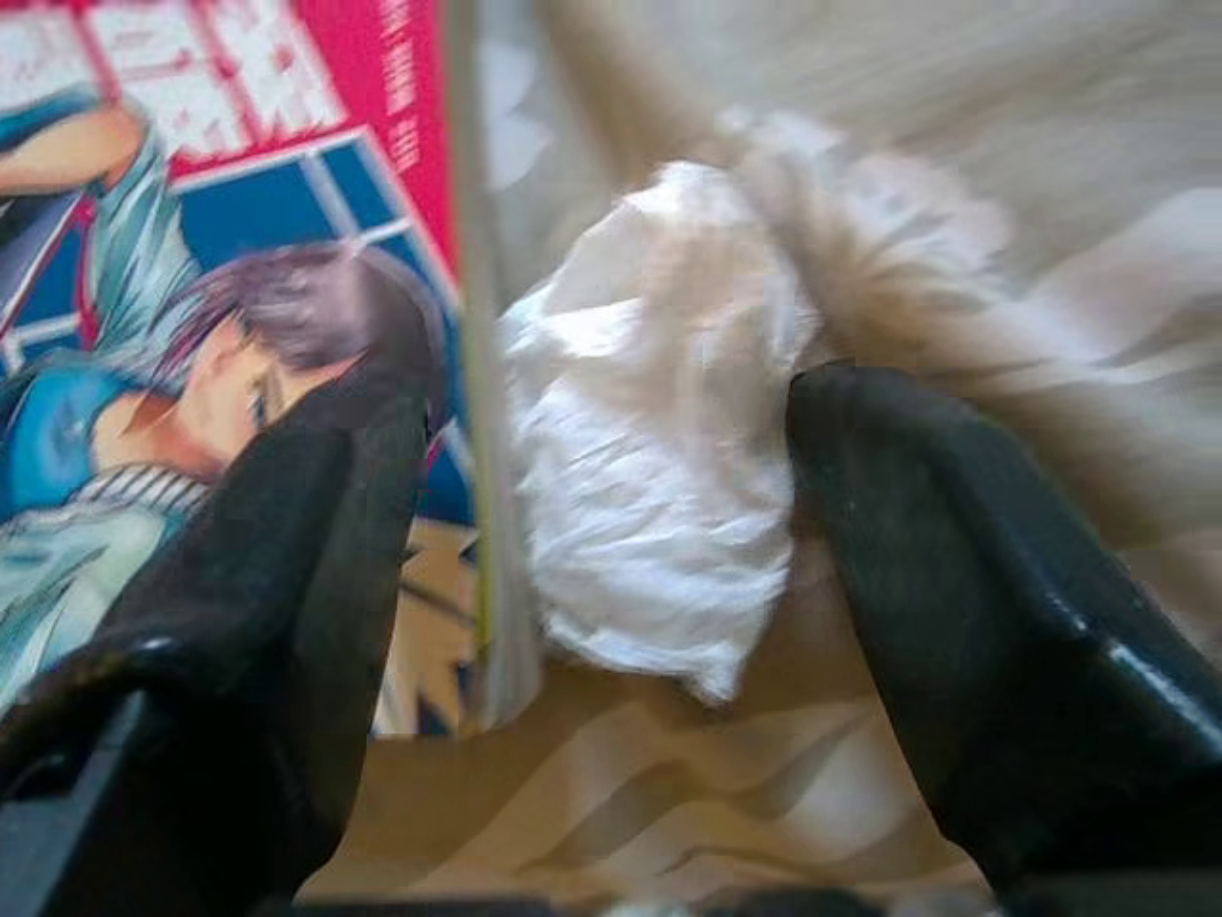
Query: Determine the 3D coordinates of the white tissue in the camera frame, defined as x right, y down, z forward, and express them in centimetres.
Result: (0.6, -1.3, 10.1)
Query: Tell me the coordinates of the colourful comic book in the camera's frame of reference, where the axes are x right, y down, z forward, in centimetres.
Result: (-6.4, -4.8, 12.5)
